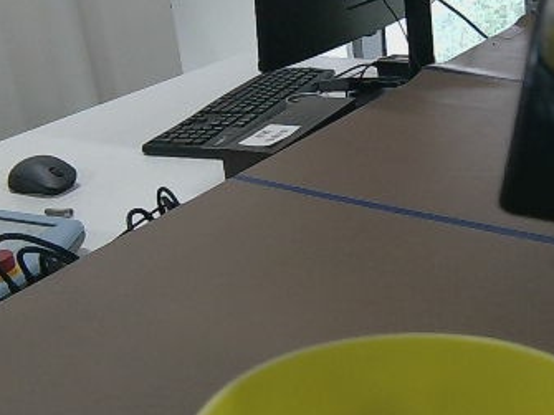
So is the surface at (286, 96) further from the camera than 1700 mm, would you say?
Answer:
Nope.
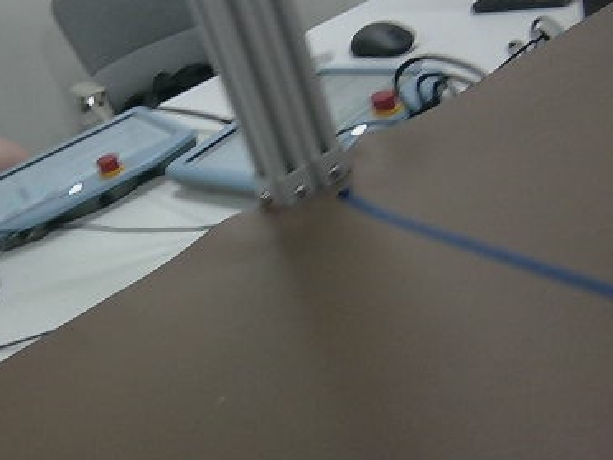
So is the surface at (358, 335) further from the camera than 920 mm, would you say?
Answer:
Nope.
